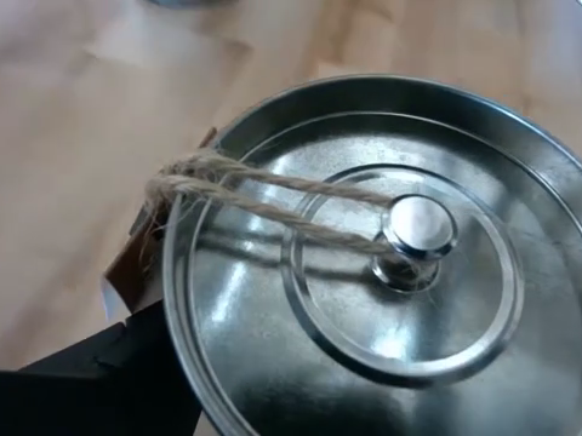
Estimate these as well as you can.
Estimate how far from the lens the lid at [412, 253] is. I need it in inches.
3.1 inches or so.
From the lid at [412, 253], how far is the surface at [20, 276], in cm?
Around 14.4 centimetres.
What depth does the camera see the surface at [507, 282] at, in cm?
Looks like 8.6 centimetres.
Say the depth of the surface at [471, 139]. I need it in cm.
Estimated at 10.8 centimetres.
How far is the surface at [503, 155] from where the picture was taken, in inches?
Maybe 4.1 inches.
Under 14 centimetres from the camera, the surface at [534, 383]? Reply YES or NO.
YES
